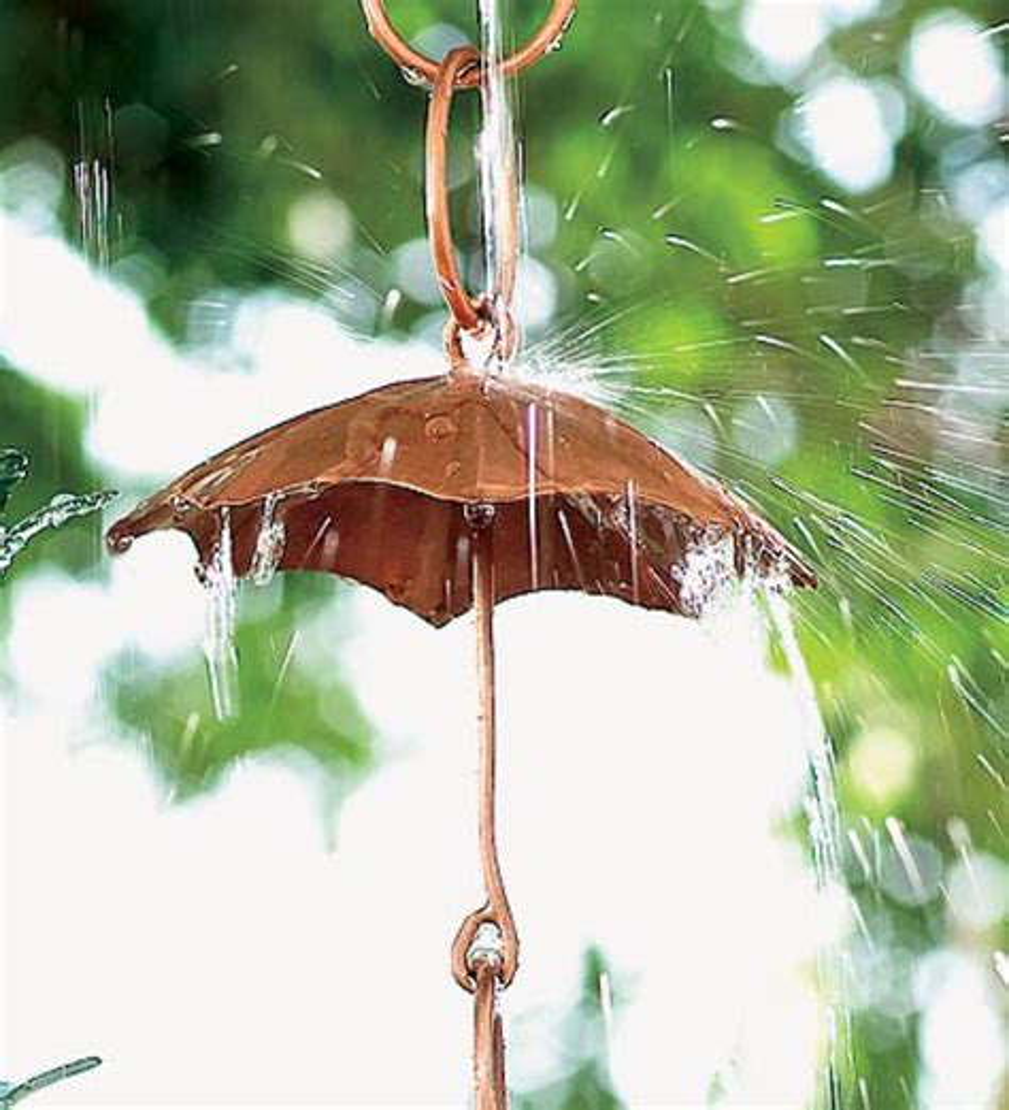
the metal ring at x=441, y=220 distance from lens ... 58 cm
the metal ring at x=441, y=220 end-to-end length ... 5 cm
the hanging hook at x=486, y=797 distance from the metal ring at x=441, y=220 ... 9 cm
